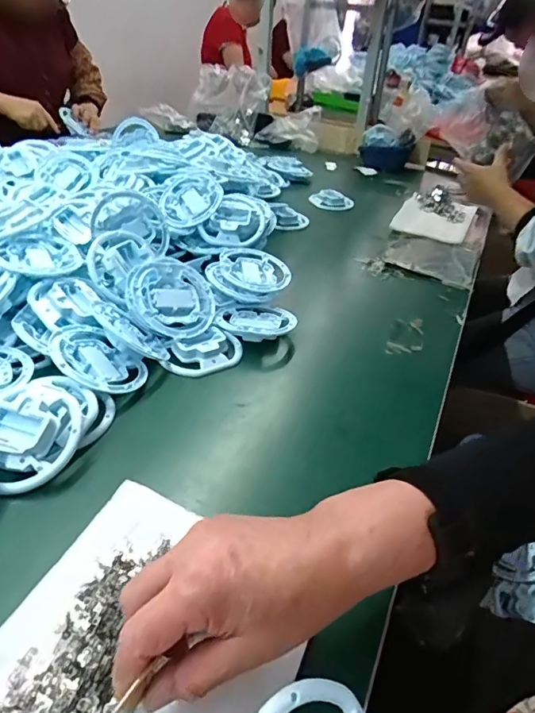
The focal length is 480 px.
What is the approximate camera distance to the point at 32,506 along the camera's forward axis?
41.7cm

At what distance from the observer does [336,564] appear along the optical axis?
0.863ft

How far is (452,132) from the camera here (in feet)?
3.124

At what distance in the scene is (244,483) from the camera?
456 millimetres

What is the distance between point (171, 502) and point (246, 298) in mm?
334

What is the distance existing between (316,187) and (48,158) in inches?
24.64

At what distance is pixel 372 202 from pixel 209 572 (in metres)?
1.067

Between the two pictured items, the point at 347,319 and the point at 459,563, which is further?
the point at 347,319

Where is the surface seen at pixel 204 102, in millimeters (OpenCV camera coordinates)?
(-211, -853, 1621)

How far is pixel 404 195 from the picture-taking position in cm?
119.3

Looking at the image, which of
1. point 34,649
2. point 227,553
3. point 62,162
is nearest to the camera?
point 227,553

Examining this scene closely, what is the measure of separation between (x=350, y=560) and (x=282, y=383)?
1.053 ft

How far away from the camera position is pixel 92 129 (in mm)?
1495

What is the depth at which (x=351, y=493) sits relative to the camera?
0.318 metres

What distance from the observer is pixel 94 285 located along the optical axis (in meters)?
0.623

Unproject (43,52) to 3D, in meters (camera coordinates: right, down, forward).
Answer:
(-0.662, -0.899, 1.428)

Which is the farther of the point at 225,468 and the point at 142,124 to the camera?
the point at 142,124

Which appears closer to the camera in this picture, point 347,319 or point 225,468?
point 225,468

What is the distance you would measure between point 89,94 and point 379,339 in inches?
55.19

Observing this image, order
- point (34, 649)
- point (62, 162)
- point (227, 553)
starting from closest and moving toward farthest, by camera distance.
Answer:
point (227, 553), point (34, 649), point (62, 162)

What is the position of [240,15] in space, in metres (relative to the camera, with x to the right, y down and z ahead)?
(-0.135, -1.681, 2.385)

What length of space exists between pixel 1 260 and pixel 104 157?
50.0cm

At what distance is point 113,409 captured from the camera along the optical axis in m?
0.511
